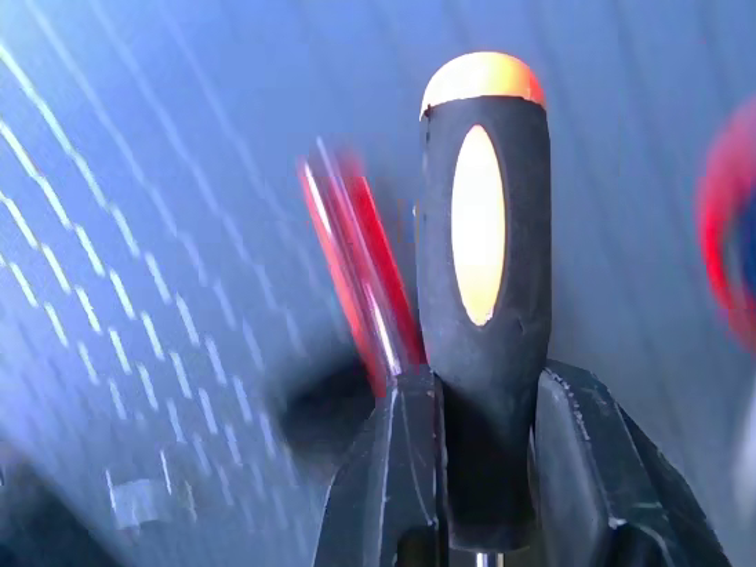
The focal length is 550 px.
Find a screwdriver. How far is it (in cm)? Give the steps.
Location: (486, 210)
Endpoints: (426, 350), (546, 350)
Span in the image = 546 − 426 = 120 px
Real span ≈ 2.0 cm
Depth = focal length × real span ÷ span in the image = 550 × 2.0 ÷ 120 = 9.2 cm
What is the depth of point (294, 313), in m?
0.229
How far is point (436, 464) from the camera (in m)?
0.072
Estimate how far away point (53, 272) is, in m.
0.243
